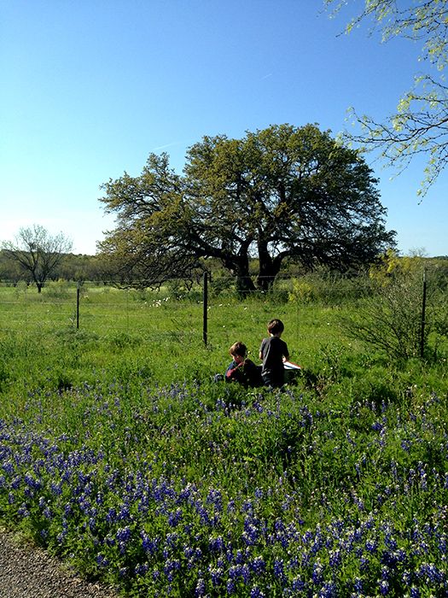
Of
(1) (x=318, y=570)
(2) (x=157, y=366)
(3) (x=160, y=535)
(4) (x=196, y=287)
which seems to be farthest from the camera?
(4) (x=196, y=287)

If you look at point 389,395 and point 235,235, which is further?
point 235,235

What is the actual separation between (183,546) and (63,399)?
4.40 meters

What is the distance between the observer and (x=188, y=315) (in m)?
17.6

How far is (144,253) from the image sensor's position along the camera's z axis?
27.5m

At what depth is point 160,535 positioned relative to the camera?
11.3ft

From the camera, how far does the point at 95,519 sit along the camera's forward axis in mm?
3660

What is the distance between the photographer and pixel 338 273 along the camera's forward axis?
21953 millimetres

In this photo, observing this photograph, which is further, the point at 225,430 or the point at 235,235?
the point at 235,235

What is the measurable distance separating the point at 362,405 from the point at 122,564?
12.4 ft

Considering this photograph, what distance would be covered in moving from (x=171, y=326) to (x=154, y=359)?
18.1ft

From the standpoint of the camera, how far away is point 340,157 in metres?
26.6

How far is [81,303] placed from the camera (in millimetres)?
25219

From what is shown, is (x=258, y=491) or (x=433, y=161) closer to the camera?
(x=258, y=491)

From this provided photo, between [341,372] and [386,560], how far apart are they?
4633 millimetres

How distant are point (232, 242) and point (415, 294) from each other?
66.4ft

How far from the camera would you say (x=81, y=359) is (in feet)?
32.2

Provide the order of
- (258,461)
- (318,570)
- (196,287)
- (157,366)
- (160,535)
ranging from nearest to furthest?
(318,570), (160,535), (258,461), (157,366), (196,287)

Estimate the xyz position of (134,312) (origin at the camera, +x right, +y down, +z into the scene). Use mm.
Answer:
(-3897, 575, 20188)

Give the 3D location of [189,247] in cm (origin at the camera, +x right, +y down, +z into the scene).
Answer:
(-213, -314, 2827)

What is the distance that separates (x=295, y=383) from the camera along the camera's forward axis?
7410mm

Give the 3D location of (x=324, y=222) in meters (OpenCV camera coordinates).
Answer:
(5.93, -4.50, 27.36)

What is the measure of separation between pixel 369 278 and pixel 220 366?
9.62 m
